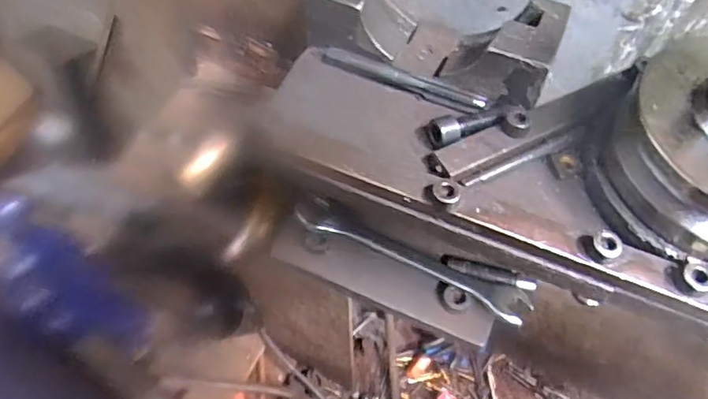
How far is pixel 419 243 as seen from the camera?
1.210 ft

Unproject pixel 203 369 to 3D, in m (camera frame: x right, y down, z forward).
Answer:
(-0.338, 0.381, 1.204)

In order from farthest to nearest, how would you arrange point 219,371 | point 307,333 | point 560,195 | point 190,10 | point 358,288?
point 219,371 > point 307,333 > point 190,10 > point 358,288 > point 560,195

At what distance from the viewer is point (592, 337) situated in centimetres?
108.5

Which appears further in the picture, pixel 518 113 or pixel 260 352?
pixel 260 352

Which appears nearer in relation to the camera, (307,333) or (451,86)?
(451,86)

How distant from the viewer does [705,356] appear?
91.9 centimetres

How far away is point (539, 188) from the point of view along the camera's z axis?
0.25m

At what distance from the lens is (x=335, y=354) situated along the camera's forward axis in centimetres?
104.0

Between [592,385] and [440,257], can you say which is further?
[592,385]

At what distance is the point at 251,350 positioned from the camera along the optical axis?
118.7 cm

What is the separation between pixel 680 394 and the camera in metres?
1.04

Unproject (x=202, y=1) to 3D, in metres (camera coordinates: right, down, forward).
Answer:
(-0.112, -0.146, 0.396)

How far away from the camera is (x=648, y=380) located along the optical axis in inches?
42.14

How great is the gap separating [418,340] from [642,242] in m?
1.10

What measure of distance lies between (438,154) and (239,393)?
108.5 centimetres

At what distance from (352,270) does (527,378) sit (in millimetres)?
1065

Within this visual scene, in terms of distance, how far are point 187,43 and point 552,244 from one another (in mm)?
346

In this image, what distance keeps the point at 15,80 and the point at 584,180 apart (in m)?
1.91

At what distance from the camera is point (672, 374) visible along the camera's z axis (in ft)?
3.29

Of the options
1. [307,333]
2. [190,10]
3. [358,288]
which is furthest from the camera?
[307,333]

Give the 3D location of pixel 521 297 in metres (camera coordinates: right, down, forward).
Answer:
(0.105, 0.061, 0.336)

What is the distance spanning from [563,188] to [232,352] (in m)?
1.06
